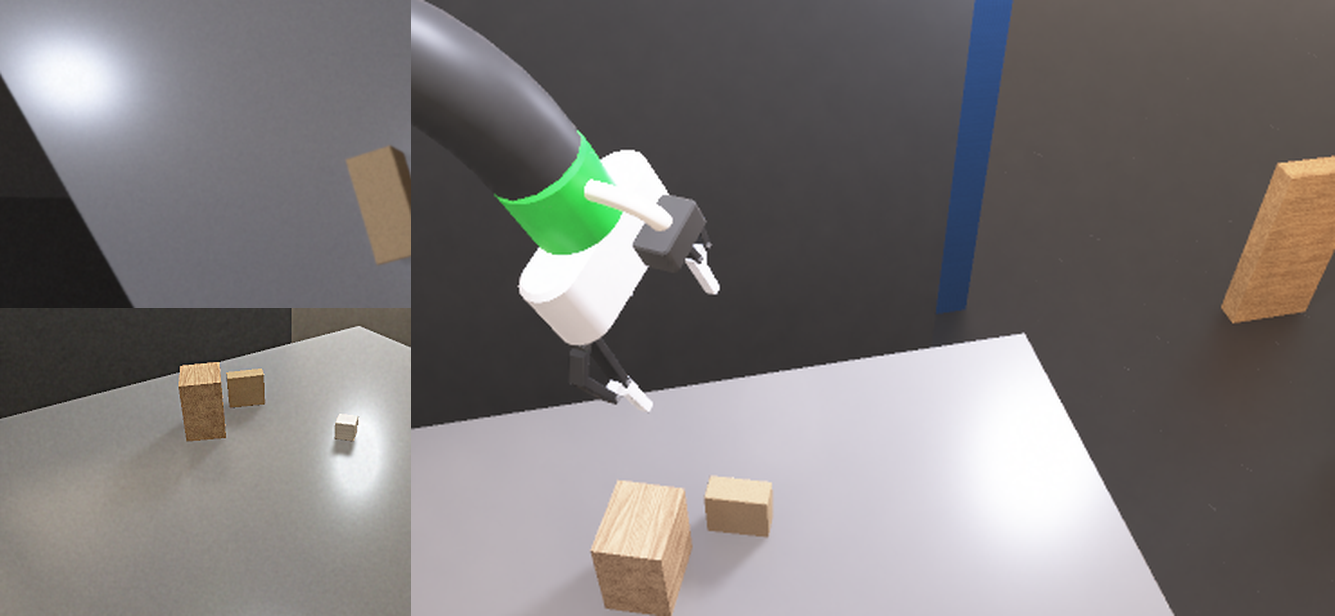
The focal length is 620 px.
Input: Straight-line distance, the box near 389,205 to the spot at 110,303?
Options: 75 centimeters | 39 centimeters | 145 centimeters
Output: 75 centimeters
Input: The box near 389,205 and the spot at 319,43: which one is nearer to the camera?
Options: the spot at 319,43 | the box near 389,205
Output: the box near 389,205
Input: I want to know how far the spot at 110,303 is from the camera.
Options: 51 centimeters | 202 centimeters | 101 centimeters
Output: 101 centimeters
Input: Compared with the spot at 61,135, is the spot at 309,57 farther from the camera?
Options: Yes | No
Output: No
Input: Guess how far the spot at 349,241 is from the lens.
Options: 81 centimeters | 39 centimeters | 57 centimeters
Output: 39 centimeters
